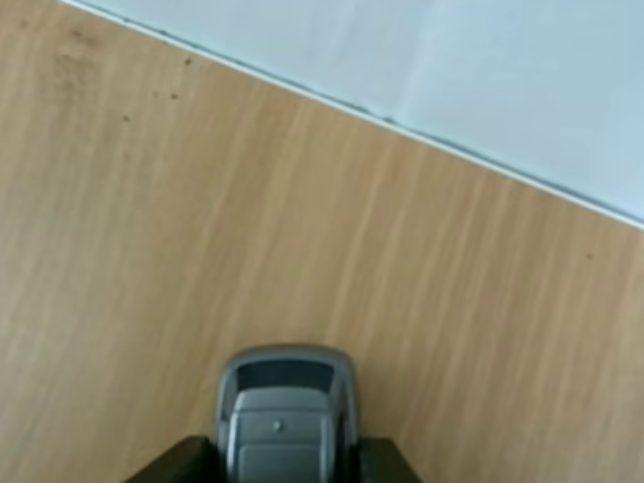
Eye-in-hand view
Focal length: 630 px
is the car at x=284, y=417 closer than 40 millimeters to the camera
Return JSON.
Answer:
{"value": false}
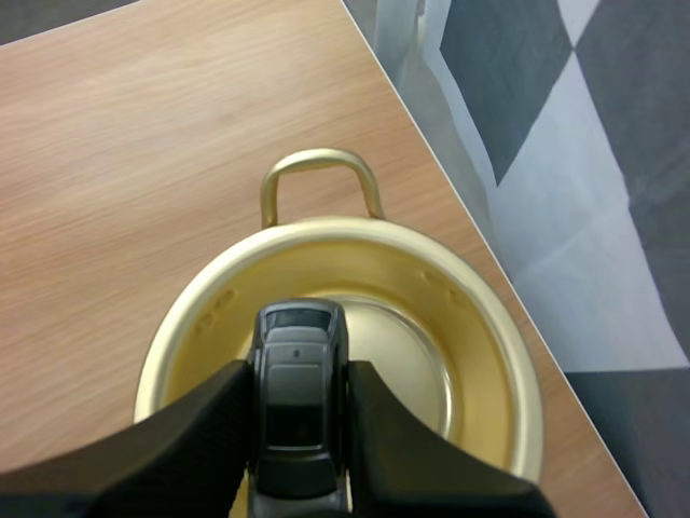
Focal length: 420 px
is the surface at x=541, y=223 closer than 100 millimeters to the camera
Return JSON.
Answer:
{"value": false}
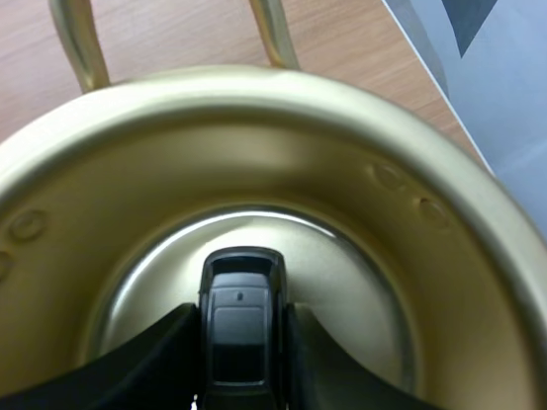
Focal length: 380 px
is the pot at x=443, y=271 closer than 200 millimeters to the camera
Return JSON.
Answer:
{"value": true}
